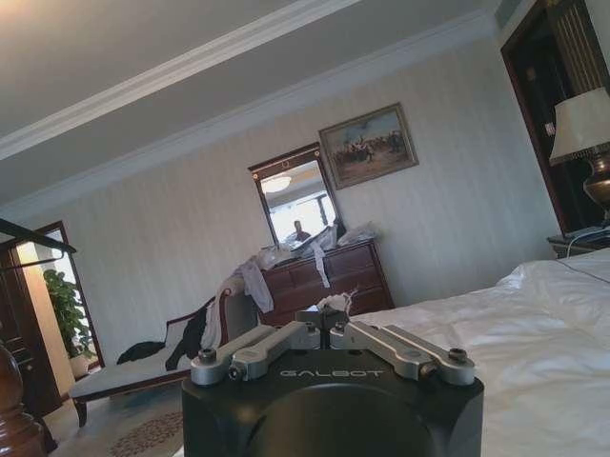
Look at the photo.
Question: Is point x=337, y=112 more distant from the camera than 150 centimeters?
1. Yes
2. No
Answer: 1.

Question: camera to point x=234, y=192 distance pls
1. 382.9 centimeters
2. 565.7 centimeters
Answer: 1.

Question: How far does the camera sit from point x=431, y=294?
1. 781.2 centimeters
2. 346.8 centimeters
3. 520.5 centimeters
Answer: 2.

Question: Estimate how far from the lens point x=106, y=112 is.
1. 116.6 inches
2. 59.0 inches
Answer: 1.

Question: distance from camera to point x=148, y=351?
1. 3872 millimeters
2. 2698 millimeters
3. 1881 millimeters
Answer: 1.

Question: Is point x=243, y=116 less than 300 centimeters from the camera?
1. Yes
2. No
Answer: 2.

